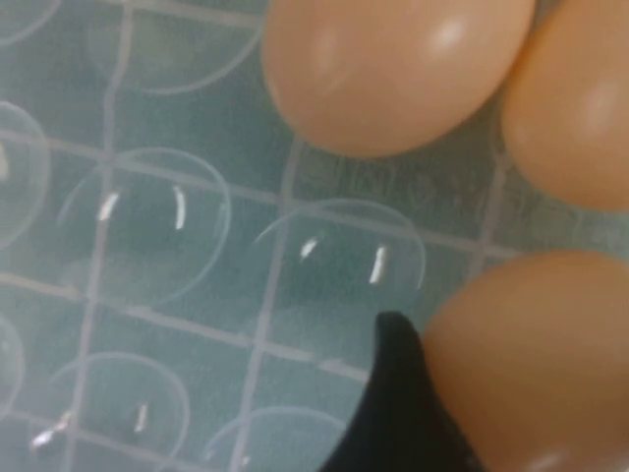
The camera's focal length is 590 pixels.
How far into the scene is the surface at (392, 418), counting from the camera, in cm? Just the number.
7.7

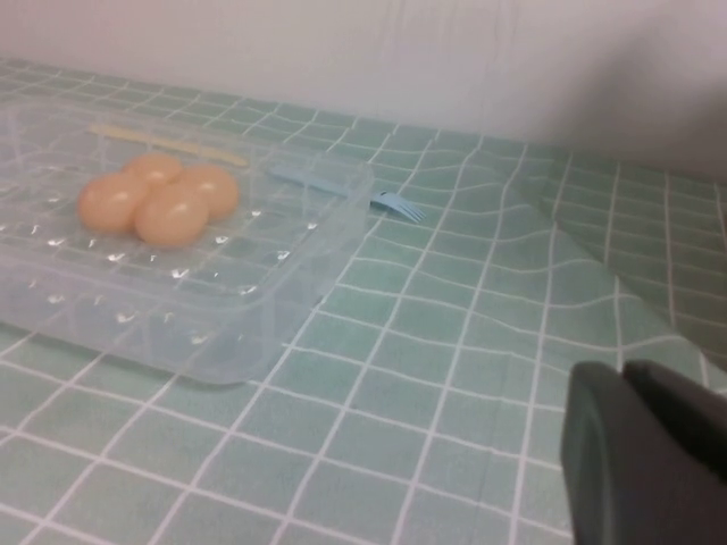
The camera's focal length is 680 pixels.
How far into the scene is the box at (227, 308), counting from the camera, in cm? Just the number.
33.7

